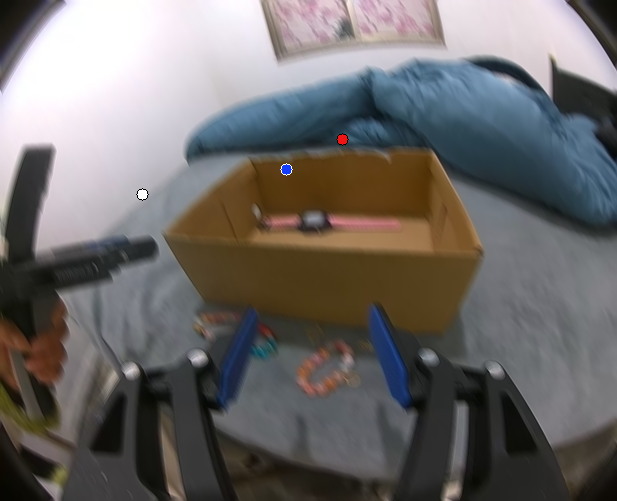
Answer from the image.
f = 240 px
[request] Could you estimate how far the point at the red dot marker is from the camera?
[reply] 67.8 cm
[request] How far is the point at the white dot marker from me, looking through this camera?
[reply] 127.2 cm
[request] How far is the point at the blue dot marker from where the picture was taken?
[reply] 36.2 cm
